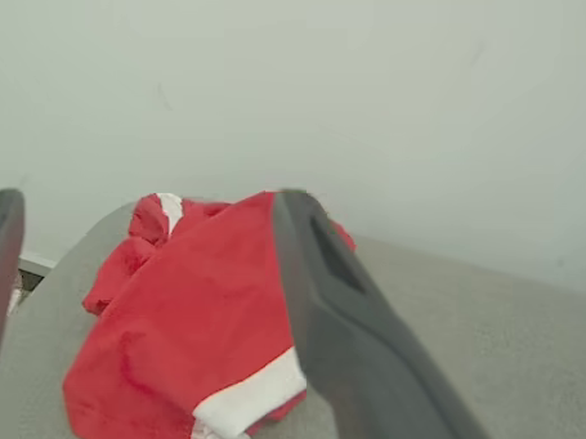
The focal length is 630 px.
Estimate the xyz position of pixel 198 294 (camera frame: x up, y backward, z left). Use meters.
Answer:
(-0.043, -0.370, 0.055)

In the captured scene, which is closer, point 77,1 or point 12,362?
point 12,362

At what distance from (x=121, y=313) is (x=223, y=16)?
0.376 meters

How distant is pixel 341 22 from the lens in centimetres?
60.7

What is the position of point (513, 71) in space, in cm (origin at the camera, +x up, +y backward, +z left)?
(13.3, -60.7, -19.0)

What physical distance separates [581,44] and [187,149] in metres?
0.382

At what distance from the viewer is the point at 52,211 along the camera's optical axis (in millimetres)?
785

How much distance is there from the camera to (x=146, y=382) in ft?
1.106

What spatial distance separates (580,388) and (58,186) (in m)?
0.583

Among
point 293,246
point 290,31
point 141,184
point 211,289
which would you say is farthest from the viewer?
point 141,184

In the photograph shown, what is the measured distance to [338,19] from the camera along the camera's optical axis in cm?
60.6

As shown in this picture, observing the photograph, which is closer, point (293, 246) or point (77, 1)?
point (293, 246)

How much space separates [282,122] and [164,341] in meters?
0.369

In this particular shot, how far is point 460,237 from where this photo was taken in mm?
699

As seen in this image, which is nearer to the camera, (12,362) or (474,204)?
(12,362)

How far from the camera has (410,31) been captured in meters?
0.603

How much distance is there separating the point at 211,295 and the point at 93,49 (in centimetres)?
40.8

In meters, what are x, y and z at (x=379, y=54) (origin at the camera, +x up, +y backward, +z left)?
(0.155, -0.617, -0.079)

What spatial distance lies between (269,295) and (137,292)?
0.261ft

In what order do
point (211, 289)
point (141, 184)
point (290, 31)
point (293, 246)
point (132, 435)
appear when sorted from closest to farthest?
point (293, 246)
point (132, 435)
point (211, 289)
point (290, 31)
point (141, 184)

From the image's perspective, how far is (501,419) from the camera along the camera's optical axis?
15.30 inches

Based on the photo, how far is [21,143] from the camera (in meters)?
0.742

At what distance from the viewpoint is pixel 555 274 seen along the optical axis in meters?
0.700
